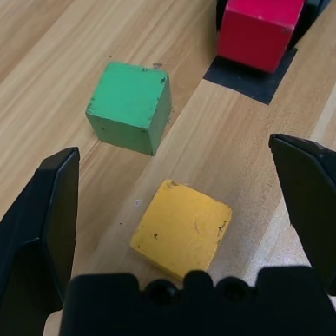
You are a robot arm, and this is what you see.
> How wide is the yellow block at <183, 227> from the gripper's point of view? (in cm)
3.9
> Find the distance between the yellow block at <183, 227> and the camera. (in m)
0.168
